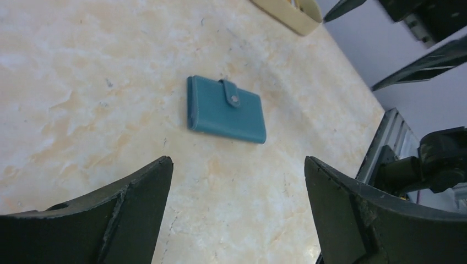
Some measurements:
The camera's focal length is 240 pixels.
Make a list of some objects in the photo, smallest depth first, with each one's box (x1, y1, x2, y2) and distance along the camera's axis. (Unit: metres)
teal leather wallet: [187, 75, 266, 144], 0.286 m
beige box: [251, 0, 322, 36], 0.500 m

